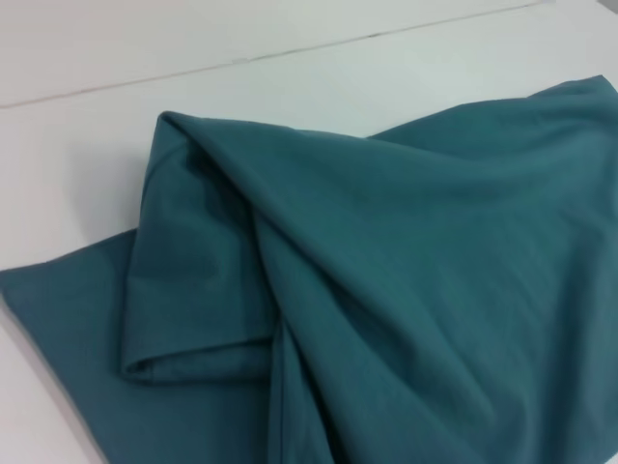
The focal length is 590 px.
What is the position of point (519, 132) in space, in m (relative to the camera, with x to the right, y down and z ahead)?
(0.182, -0.087, 0.498)

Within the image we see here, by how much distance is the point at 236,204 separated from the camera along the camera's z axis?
337 mm

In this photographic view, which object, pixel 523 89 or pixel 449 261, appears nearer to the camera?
pixel 449 261

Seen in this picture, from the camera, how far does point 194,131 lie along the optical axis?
0.330m

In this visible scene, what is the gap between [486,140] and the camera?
47.6cm

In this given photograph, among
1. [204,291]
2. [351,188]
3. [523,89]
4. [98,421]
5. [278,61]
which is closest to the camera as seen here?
[98,421]

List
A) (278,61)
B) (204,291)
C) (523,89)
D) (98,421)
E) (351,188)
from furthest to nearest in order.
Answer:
(523,89), (278,61), (351,188), (204,291), (98,421)

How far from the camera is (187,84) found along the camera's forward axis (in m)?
0.425

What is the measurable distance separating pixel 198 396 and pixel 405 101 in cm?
32.2

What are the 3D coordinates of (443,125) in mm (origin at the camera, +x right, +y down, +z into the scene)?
(113, -89, 475)

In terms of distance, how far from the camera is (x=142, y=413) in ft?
0.862

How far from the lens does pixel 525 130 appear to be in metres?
0.503

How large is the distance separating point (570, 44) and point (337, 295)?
0.536 m

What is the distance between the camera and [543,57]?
0.643 m

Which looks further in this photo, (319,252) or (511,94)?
(511,94)

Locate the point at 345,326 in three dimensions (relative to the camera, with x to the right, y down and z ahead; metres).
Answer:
(0.022, 0.047, 0.307)

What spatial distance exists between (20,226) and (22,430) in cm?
10.9

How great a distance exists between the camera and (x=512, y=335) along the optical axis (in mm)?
351

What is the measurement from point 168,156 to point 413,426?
19.0 centimetres

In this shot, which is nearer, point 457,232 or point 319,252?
point 319,252

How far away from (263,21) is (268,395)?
350 millimetres

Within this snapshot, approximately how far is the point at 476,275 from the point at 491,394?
0.285 feet

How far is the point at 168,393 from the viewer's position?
272mm
